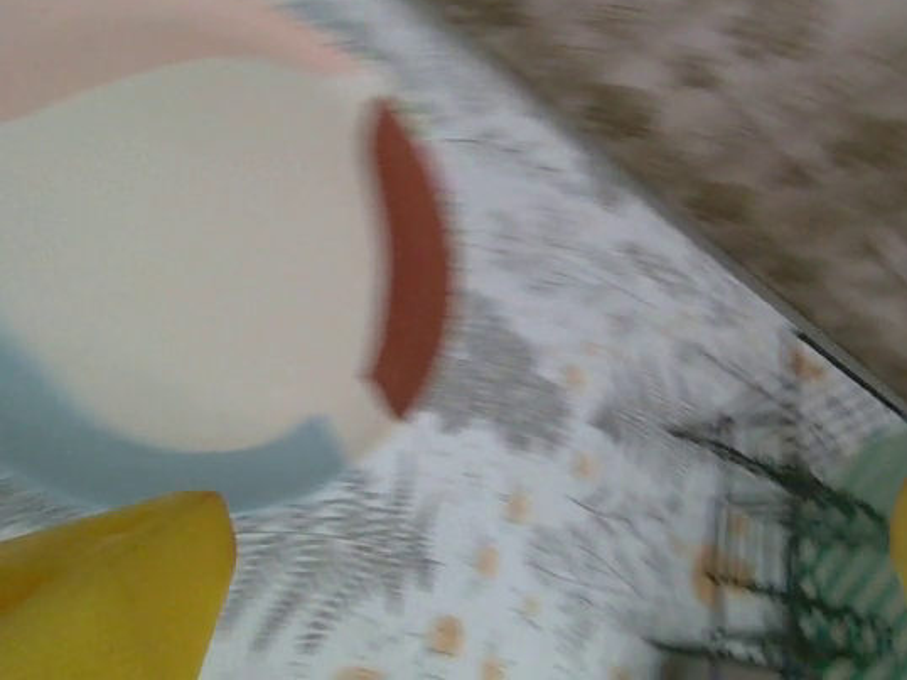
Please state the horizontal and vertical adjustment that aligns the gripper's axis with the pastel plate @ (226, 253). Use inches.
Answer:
Left by 6 inches / down by 2 inches
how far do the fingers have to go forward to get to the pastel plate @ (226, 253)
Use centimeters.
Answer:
About 21 centimeters
